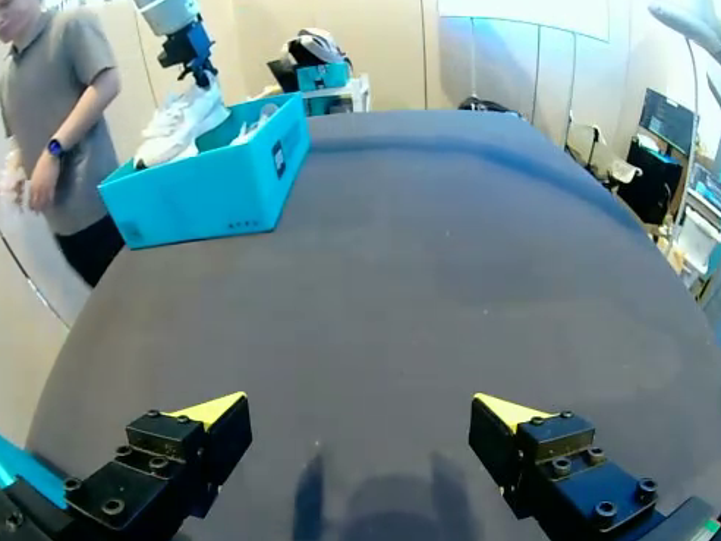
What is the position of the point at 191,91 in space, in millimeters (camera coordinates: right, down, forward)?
(-328, -352, 466)

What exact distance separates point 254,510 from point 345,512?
7.1 cm

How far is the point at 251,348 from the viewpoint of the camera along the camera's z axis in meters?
0.29

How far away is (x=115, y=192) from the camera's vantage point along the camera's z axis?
374mm

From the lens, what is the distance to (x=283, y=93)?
166.5 centimetres

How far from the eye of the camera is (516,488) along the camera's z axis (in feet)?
0.21

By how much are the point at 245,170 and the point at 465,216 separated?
311mm

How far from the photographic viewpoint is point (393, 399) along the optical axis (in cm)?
24.3

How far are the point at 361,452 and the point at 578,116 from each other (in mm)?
2388

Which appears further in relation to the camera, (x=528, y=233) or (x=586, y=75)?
(x=586, y=75)

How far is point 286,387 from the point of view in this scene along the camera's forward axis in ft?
0.84

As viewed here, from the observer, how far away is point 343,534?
16.2cm

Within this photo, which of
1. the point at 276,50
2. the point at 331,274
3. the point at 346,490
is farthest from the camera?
the point at 276,50

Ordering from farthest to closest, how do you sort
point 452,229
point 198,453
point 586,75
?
point 586,75, point 452,229, point 198,453

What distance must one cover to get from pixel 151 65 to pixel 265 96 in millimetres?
1026

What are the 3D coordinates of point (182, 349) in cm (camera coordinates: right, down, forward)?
(-19.6, 8.5, 29.4)

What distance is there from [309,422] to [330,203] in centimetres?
34.3

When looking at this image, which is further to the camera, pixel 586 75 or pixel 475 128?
pixel 586 75

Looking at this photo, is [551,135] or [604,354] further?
[551,135]

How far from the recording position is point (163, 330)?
1.036ft

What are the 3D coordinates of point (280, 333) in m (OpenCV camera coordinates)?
(-0.081, 0.064, 0.303)

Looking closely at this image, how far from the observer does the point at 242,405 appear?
100mm

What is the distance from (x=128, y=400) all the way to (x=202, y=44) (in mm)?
618
